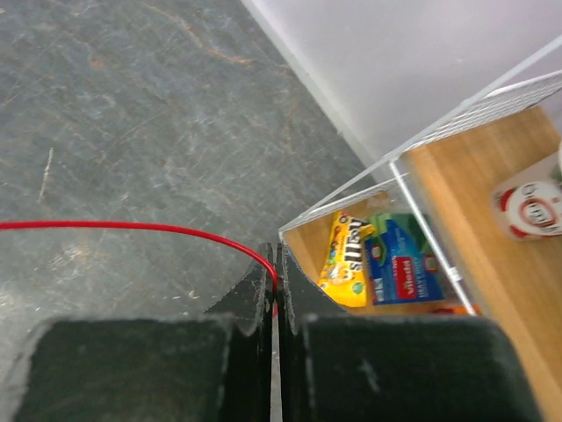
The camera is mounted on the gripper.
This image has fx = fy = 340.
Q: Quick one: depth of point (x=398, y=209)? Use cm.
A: Around 46.3 cm
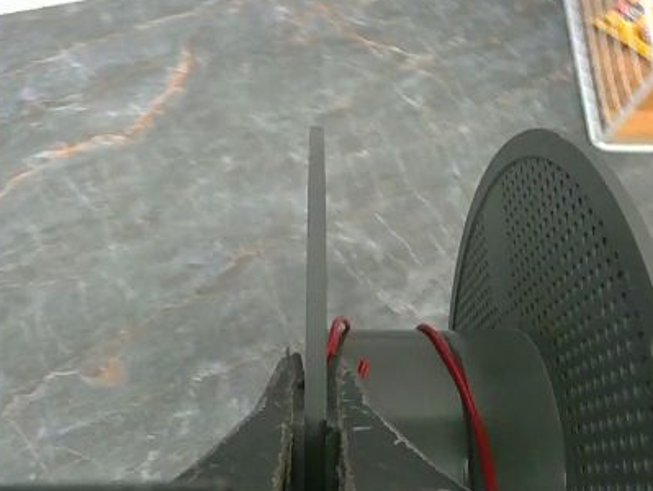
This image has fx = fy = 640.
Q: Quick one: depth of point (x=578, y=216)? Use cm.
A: Around 16.6 cm
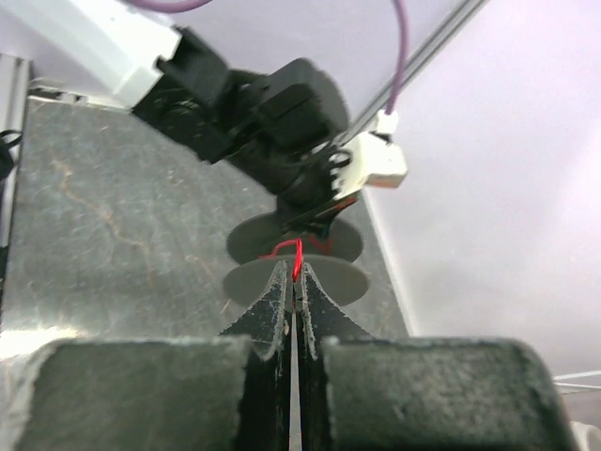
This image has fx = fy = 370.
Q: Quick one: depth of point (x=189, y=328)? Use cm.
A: Around 57.0 cm
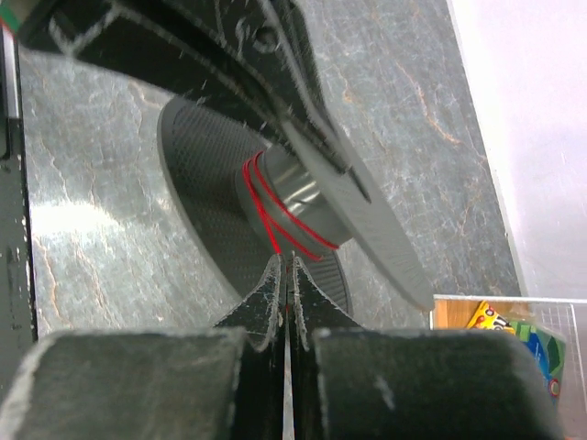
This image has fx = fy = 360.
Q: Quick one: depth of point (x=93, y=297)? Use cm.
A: Around 40.5 cm
